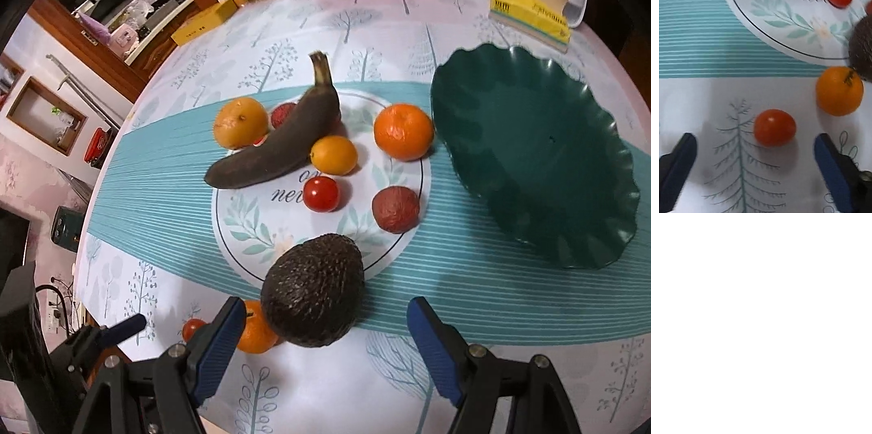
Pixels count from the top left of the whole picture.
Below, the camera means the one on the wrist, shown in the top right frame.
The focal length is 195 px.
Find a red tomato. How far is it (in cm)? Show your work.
Location: (774, 127)
Opposite edges: (753, 128), (796, 128)
Apparent size = 796 - 753 = 43 px
Physical size ≈ 2.9 cm
Distance = focal length · physical size / apparent size = 195 · 2.9 / 43 = 13.2 cm
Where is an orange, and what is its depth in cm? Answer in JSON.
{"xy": [839, 90], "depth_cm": 12.8}
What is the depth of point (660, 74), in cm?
14.6
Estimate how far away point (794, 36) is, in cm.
17.0
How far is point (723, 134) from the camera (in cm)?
14.0
